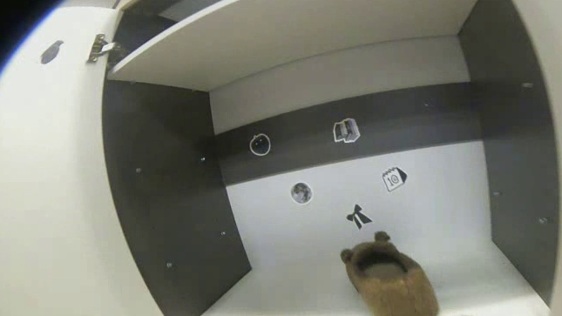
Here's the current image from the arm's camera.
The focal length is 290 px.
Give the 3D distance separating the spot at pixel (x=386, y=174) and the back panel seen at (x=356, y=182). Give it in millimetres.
53 mm
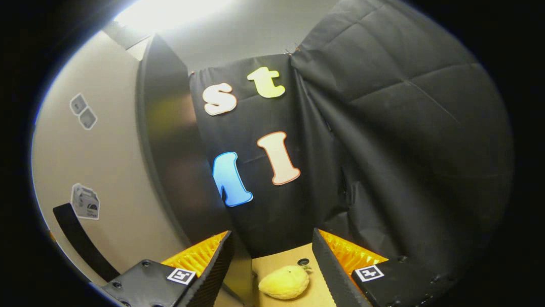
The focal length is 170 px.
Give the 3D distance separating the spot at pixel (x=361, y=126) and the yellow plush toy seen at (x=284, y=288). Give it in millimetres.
776 mm
